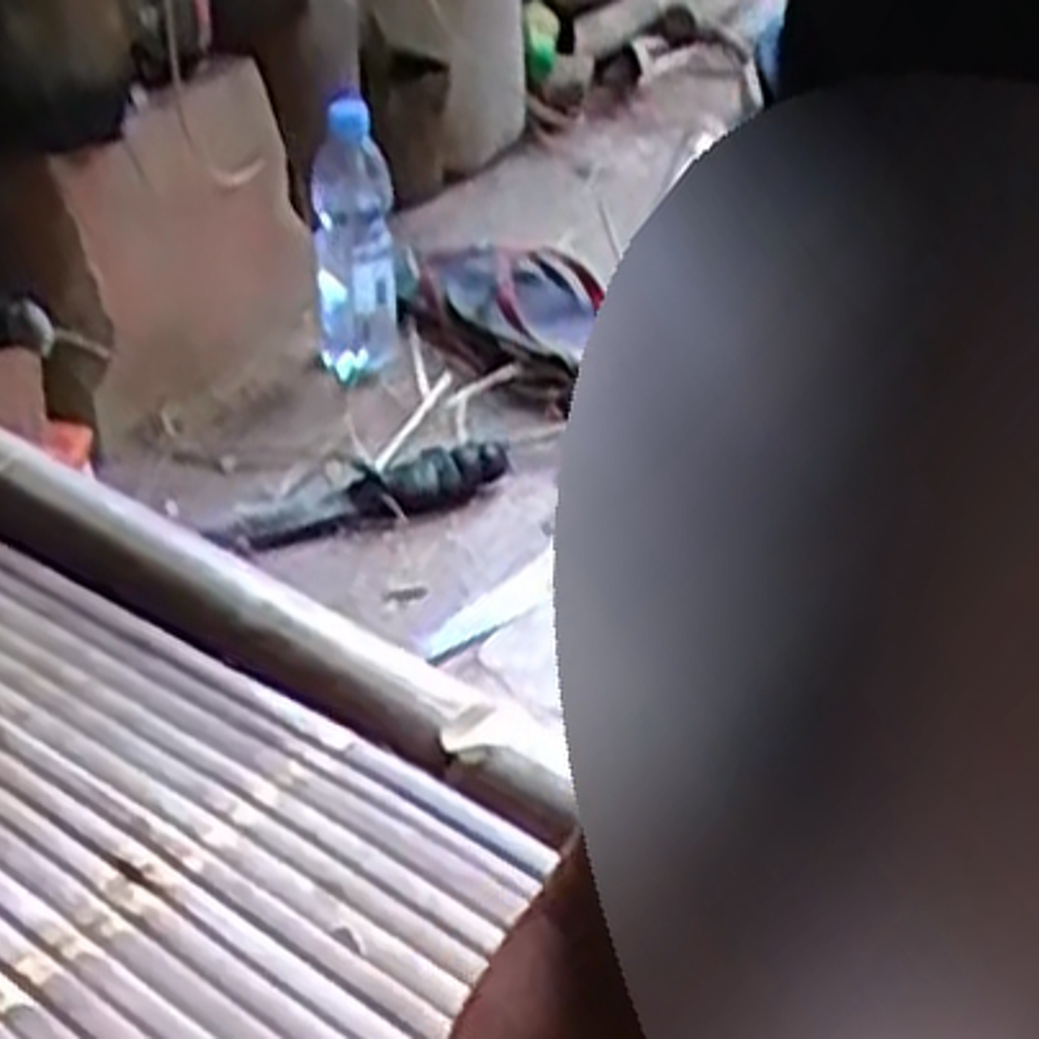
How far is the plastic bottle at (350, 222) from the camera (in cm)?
162.3
